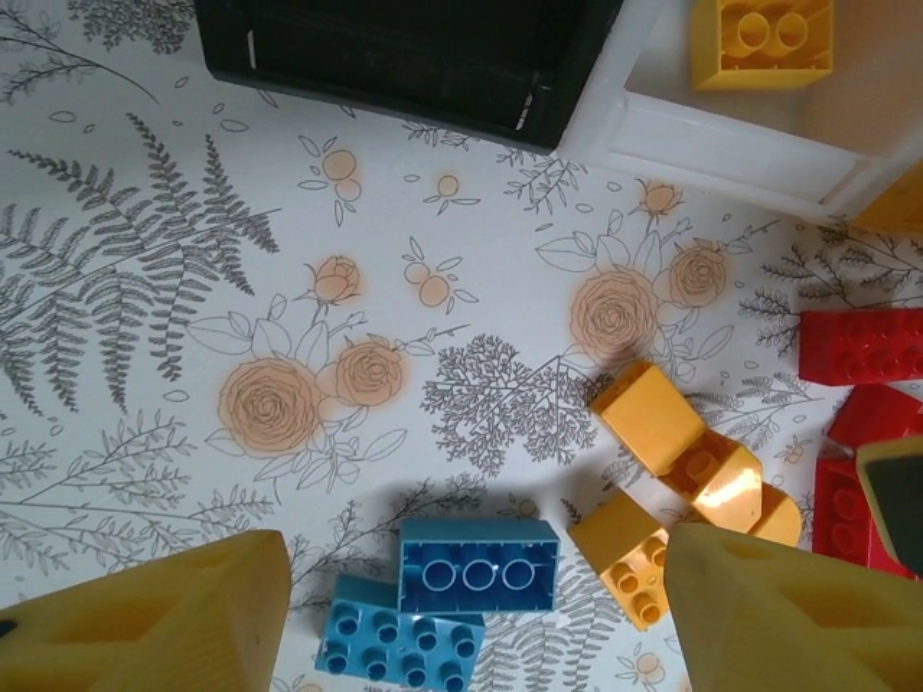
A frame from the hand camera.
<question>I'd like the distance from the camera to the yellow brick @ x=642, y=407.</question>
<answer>About 23.1 cm.</answer>
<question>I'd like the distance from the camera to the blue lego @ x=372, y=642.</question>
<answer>About 22.3 cm.</answer>
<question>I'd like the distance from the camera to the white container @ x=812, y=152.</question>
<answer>About 20.0 cm.</answer>
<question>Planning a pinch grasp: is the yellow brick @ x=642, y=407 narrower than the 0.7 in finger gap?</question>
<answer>No.</answer>
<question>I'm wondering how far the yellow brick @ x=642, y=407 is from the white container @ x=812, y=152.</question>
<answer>About 11.2 cm.</answer>
